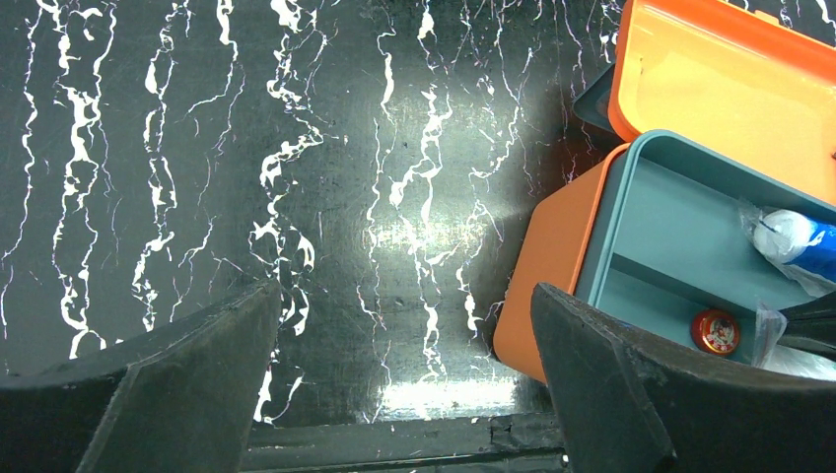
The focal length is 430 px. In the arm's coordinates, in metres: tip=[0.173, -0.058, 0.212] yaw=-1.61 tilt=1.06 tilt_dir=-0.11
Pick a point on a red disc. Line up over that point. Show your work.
Red disc: at (715, 329)
Going straight down, the gripper lands at: (376, 305)
Offset right in the picture ~ 0.190 m
Offset up in the picture ~ -0.016 m
Picture right, in the arm's axes = (cos(yaw), sin(yaw)) = (cos(-1.61), sin(-1.61)) = (-0.039, -0.999)
Picture up, in the arm's axes = (-sin(yaw), cos(yaw)) = (0.999, -0.039)
Move = offset right * picture right + offset up * picture up = 0.190 * (-0.039, -0.999) + (-0.016) * (0.999, -0.039) = (-0.023, -0.189) m
Goal = tip + move = (0.173, -0.058) + (-0.023, -0.189) = (0.150, -0.247) m
Length of the move = sqrt((-0.023)**2 + (-0.189)**2) = 0.190 m
Already lined up (within 0.02 m)? 0.190 >= 0.02, so no
